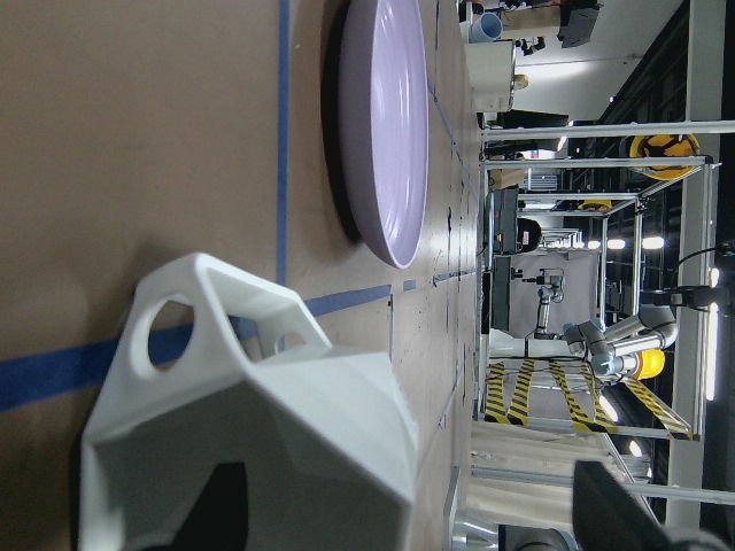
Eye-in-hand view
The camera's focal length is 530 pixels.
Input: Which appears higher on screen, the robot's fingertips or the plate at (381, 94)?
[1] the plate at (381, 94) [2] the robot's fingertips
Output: 1
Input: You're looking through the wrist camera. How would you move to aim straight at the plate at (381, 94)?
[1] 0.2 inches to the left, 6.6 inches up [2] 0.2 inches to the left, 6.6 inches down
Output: 1
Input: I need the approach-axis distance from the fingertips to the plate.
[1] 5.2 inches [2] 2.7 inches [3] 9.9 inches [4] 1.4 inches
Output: 3
